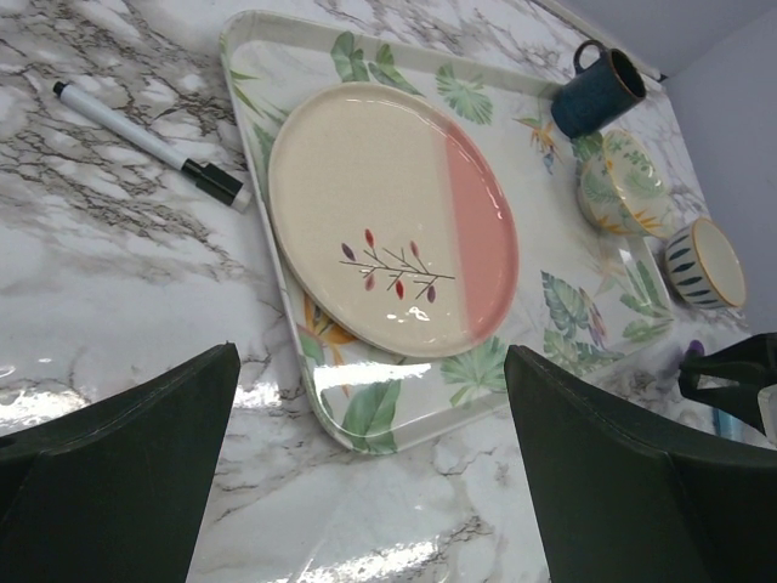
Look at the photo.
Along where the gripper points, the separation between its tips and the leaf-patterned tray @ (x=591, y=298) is 21.3 cm.
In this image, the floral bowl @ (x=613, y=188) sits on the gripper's right.
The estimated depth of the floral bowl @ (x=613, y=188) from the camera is 43.8 cm.
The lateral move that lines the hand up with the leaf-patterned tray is 20.1 cm right.
